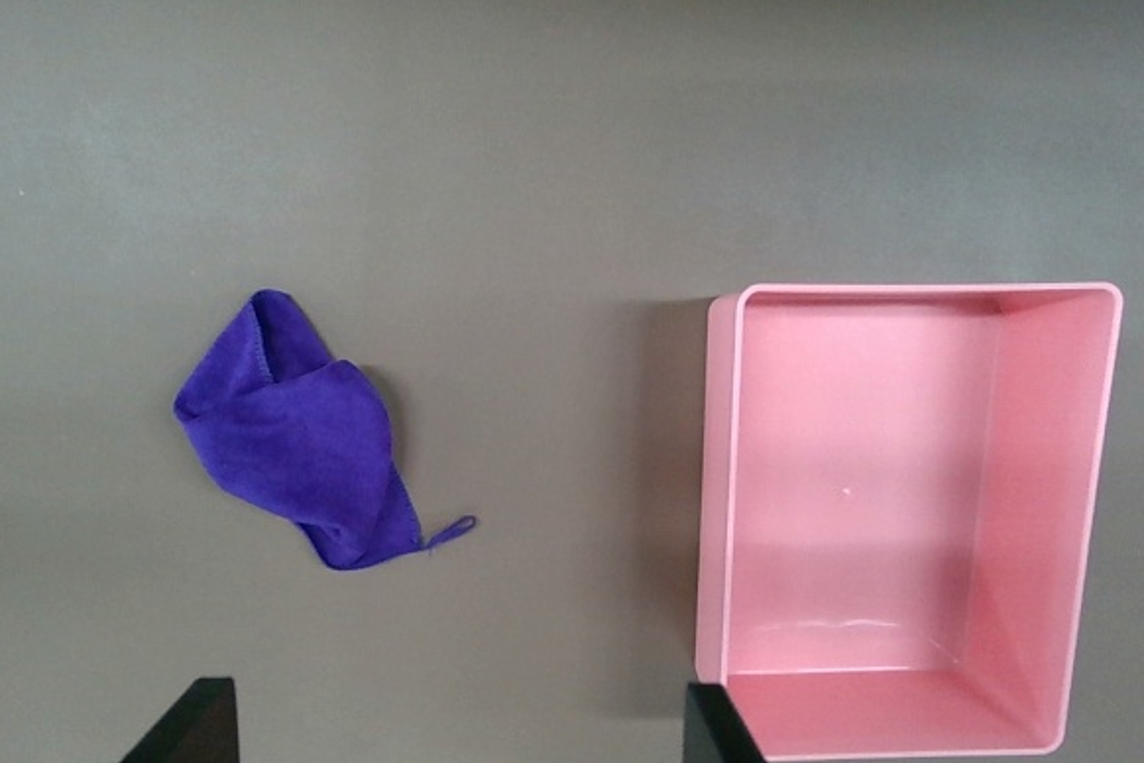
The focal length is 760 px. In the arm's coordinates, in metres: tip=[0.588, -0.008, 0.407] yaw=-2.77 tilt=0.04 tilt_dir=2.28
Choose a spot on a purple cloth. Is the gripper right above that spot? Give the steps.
Purple cloth: pixel (286, 423)
Where the gripper would land: (492, 418)
Error right in the image ≈ -0.144 m
Error up in the image ≈ 0.003 m
Image right, in the arm's axes = (cos(yaw), sin(yaw)) = (cos(-2.77), sin(-2.77)) = (-0.932, -0.363)
Image up, in the arm's axes = (-sin(yaw), cos(yaw)) = (0.363, -0.932)
Move = error right * image right + error up * image up = -0.144 * (-0.932, -0.363) + 0.003 * (0.363, -0.932) = (0.135, 0.049) m
Goal = tip + move = (0.588, -0.008) + (0.135, 0.049) = (0.723, 0.041) m
Distance to move = sqrt(0.135^2 + 0.049^2) = 0.144 m
Lined up (within 0.02 m)? 0.144 >= 0.02, so no
